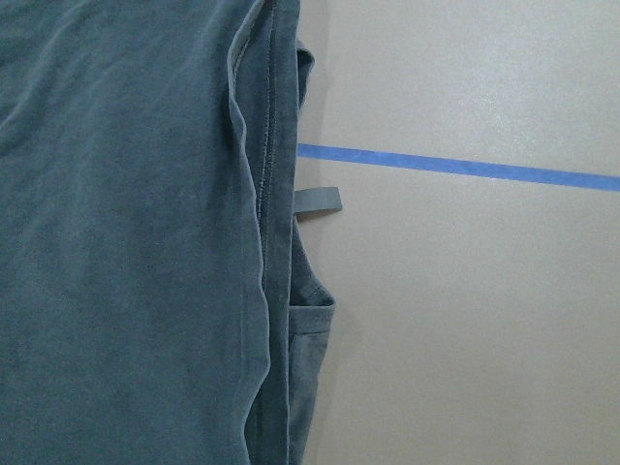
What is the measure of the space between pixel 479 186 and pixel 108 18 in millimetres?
309

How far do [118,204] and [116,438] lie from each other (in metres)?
0.14

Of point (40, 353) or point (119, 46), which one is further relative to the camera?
point (119, 46)

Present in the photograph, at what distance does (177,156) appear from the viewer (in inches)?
12.02

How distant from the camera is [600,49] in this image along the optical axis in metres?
0.31

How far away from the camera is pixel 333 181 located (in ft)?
0.99

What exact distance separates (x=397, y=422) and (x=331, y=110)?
20.8 cm

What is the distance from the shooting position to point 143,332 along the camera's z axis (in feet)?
0.90

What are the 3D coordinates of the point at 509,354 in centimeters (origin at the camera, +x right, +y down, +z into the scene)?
(11.4, 7.1, 25.9)

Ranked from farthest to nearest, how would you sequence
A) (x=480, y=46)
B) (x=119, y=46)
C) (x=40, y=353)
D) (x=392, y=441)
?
(x=119, y=46)
(x=480, y=46)
(x=40, y=353)
(x=392, y=441)

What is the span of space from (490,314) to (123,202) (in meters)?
0.24

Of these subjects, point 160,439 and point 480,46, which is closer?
point 160,439

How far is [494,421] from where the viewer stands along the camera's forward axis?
249 mm

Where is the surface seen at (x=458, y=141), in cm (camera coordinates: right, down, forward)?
(9.9, -6.0, 30.1)

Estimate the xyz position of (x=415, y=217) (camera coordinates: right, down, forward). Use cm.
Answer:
(6.7, -0.9, 28.9)

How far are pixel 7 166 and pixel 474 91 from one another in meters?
0.34

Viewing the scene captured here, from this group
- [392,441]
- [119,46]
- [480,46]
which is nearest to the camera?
[392,441]

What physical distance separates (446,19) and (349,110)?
0.336 ft

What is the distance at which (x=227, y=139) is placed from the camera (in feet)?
1.00

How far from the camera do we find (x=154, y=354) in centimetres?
27.1

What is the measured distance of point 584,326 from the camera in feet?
0.85

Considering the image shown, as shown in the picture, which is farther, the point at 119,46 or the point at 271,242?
the point at 119,46

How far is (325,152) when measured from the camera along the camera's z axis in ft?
1.02
